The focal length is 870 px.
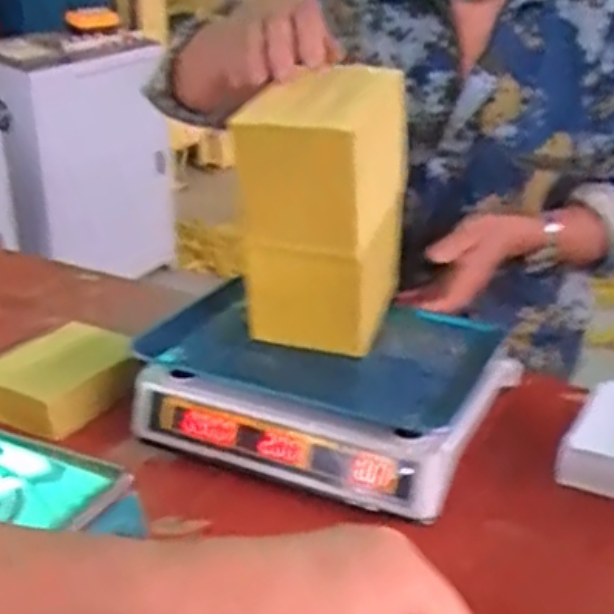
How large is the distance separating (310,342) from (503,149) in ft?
1.224

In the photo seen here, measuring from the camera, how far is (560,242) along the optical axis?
3.451 ft

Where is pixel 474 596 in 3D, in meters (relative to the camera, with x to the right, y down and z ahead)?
(0.139, 0.241, 0.706)

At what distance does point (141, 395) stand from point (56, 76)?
1.879 metres

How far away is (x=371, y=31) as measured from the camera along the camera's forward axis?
3.682 ft

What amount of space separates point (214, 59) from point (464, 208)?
1.124 ft

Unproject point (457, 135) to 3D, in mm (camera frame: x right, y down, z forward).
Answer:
(184, -208, 1093)

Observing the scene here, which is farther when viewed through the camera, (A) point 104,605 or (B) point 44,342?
(B) point 44,342

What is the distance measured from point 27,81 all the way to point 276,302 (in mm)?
1780

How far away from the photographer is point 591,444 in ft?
2.680

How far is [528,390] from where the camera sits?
1.004m

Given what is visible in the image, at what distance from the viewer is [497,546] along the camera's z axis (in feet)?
2.463

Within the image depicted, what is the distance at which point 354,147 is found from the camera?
29.71 inches

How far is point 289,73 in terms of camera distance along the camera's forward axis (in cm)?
84.5

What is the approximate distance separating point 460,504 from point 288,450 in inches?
6.51

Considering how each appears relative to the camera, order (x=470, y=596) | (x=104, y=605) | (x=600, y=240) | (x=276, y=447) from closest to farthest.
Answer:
(x=104, y=605)
(x=470, y=596)
(x=276, y=447)
(x=600, y=240)

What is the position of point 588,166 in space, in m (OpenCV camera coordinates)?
(0.342, -0.169, 1.077)

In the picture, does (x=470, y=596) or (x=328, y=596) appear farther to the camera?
(x=470, y=596)

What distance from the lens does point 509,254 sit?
0.997 meters

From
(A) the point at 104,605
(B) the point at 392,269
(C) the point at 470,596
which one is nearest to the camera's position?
(A) the point at 104,605

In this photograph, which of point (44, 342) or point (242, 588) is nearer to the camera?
point (242, 588)

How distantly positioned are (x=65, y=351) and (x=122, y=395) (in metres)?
0.109

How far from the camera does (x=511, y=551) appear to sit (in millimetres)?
748
